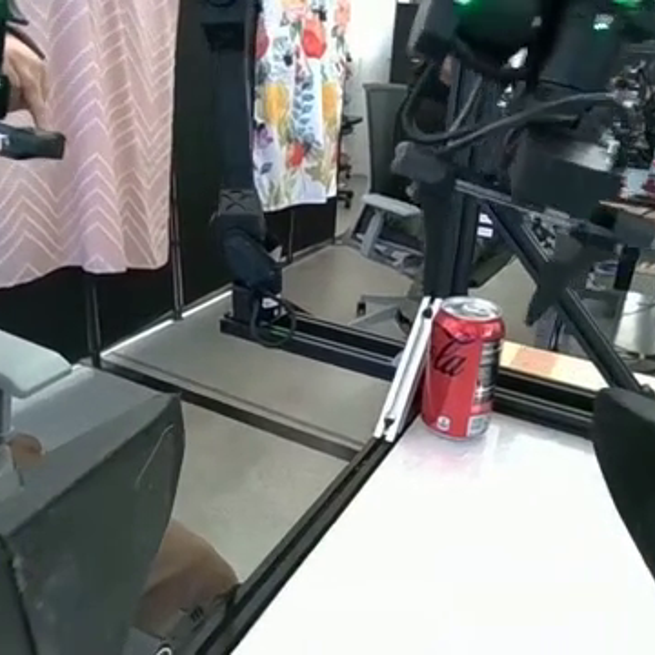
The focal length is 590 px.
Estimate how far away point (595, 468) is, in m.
0.531
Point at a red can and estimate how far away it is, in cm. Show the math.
Pixel: (468, 335)
Edges: (450, 438), (472, 299)
Span in the image = sqrt((472 - 450)^2 + (438 - 299)^2) = 141 px
Actual span ≈ 12.8 cm
Distance from the camera = focal length * actual span / span in the image = 590 * 12.8 / 141 = 53.6 cm
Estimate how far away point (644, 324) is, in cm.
276.1
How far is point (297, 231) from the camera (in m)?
3.537
